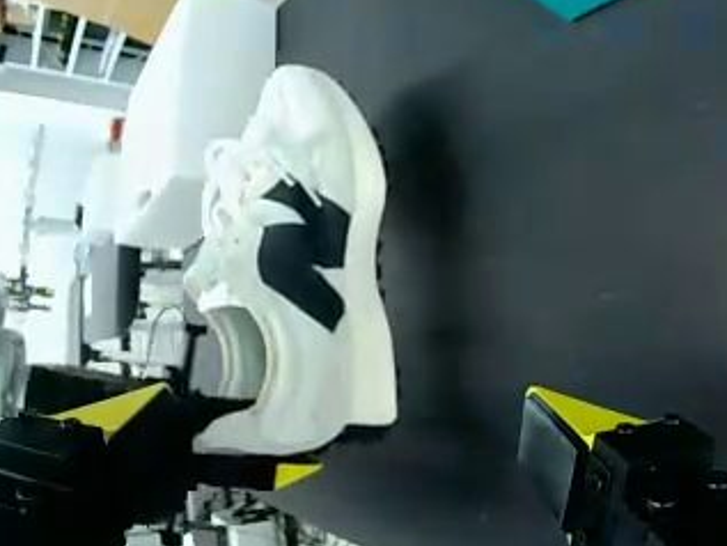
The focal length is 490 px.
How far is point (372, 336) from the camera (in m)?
0.31
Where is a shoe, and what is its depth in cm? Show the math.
Pixel: (294, 193)
Edges: (190, 266), (373, 256)
Apparent size = √((373 - 190)² + (266 - 256)²) = 183 px
Real size ≈ 12.3 cm
Distance = focal length × real size / apparent size = 490 × 12.3 / 183 = 32.9 cm
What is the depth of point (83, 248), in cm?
234.6
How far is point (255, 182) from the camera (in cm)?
31.5
